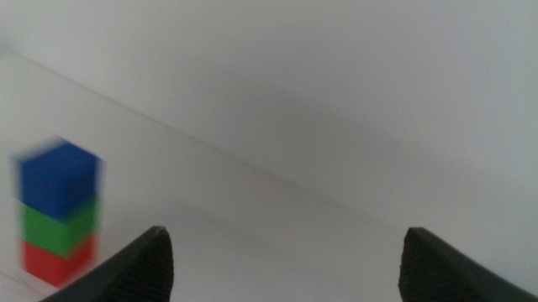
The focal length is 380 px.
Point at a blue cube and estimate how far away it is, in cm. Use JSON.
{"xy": [57, 179], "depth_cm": 32.2}
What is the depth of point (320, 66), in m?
0.57
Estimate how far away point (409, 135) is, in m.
0.57
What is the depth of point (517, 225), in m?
0.58
